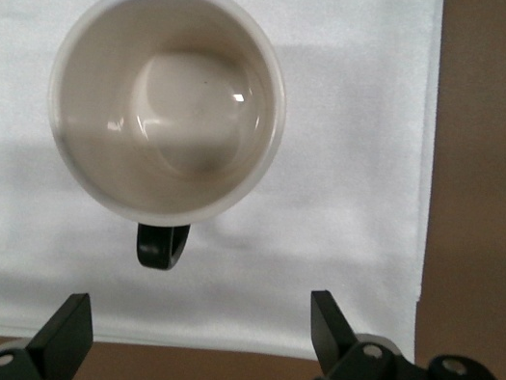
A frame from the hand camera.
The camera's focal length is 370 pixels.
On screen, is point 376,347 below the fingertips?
yes

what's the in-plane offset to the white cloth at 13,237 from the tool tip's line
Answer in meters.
left 0.127 metres / up 0.001 metres

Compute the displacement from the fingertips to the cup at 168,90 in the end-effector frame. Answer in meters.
left 0.024 metres / up 0.095 metres / forward 0.076 metres

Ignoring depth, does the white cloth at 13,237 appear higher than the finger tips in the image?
yes

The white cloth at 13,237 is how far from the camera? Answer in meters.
0.242 metres

